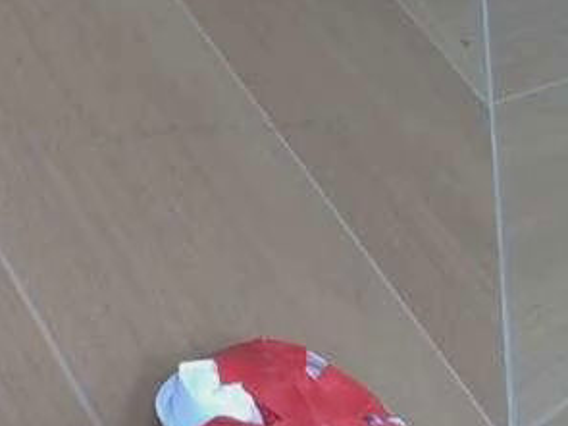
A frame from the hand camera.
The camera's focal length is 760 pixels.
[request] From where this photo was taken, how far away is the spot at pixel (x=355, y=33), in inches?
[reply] Roughly 16.1 in
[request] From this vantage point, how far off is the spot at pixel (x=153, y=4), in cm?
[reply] Roughly 34.9 cm
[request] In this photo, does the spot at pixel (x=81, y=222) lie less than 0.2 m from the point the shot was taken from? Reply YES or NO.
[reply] NO
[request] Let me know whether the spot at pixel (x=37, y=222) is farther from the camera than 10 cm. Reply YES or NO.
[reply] YES
